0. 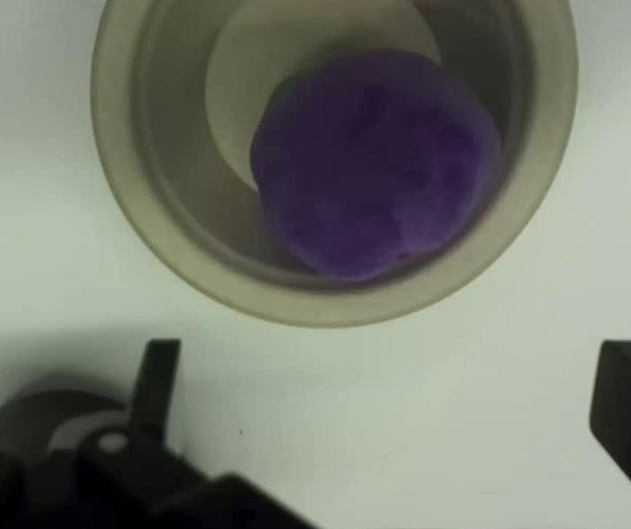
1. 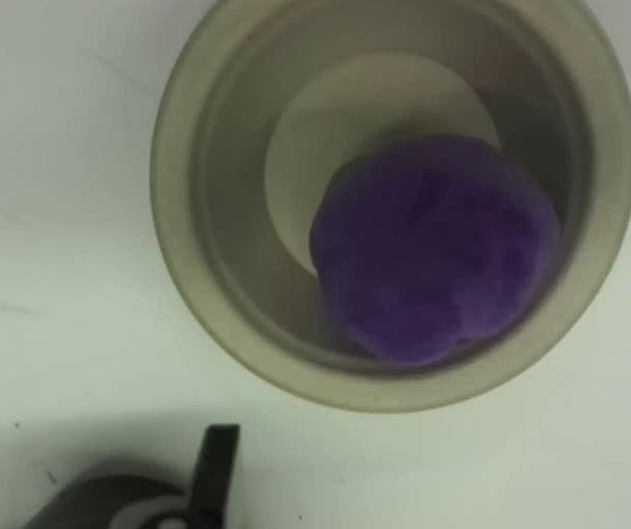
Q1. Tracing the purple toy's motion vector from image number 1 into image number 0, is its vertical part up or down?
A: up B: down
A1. A: up

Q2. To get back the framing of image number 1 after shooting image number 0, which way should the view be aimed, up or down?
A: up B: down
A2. A: up

